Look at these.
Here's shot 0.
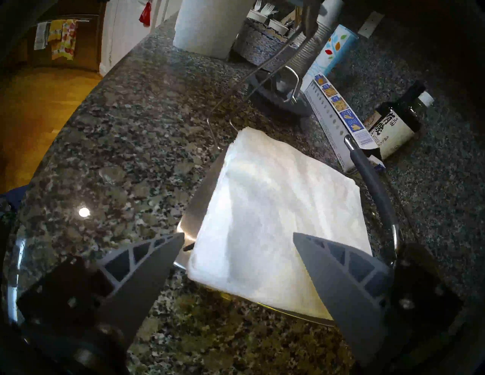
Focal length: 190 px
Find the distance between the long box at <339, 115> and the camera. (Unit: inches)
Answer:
14.5 inches or so.
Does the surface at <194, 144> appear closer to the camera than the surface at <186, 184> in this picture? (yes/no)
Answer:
No.
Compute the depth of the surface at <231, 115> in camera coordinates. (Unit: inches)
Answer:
The camera is 11.5 inches from the surface at <231, 115>.
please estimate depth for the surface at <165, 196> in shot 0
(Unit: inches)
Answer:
About 6.6 inches.
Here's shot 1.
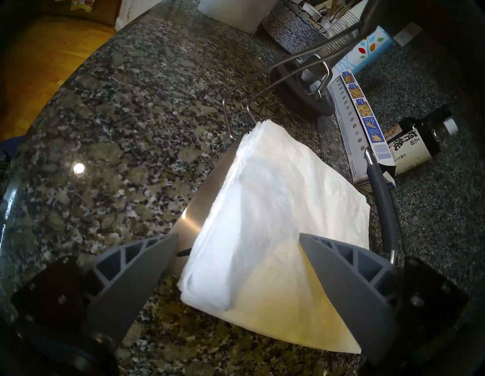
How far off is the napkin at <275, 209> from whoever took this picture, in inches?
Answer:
That's 5.1 inches.
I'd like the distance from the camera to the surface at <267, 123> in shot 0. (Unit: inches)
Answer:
Its depth is about 12.8 inches.
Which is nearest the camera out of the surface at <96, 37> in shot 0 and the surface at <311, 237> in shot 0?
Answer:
The surface at <311, 237> in shot 0, it seems.
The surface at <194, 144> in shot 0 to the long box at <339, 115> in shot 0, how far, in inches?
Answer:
It's about 12.6 inches.
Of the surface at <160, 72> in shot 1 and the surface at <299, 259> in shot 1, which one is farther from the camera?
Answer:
The surface at <160, 72> in shot 1 sits farther back.
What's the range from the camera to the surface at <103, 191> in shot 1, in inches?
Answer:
The depth is 4.8 inches.
